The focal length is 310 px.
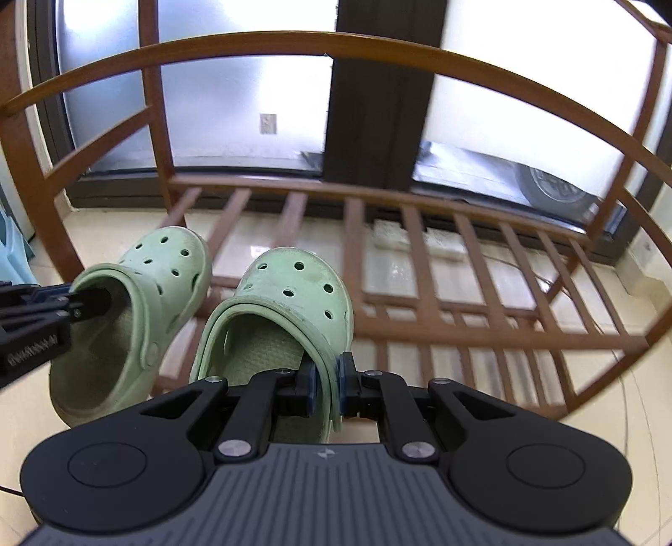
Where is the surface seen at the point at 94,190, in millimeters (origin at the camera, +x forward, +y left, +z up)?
(714, 688, 280)

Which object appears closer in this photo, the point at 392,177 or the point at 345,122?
the point at 345,122

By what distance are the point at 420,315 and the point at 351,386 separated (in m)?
0.178

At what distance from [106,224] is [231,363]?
0.833 metres

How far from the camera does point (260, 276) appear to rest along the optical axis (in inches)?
6.83

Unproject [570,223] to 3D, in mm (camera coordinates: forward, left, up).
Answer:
(701, -729, 180)

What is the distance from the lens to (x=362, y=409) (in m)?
0.093

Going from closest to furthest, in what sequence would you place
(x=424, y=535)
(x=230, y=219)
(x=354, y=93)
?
(x=424, y=535) → (x=230, y=219) → (x=354, y=93)

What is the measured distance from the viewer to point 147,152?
0.684m

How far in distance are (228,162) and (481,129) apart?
1.963 ft

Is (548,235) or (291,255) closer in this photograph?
(291,255)

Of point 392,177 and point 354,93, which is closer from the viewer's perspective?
point 354,93

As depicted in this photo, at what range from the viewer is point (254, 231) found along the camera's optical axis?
28.23 inches

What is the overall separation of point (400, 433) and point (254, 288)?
0.117 m

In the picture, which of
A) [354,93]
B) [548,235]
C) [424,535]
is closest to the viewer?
[424,535]

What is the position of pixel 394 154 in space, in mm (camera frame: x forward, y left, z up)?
(617, -147, 277)

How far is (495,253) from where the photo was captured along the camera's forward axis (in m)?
0.728

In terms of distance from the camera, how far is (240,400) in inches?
3.08

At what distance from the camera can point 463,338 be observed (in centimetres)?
24.4

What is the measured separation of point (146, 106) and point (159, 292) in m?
0.275

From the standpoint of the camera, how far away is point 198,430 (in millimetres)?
65

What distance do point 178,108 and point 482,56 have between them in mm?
676

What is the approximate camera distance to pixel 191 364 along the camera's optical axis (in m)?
0.419
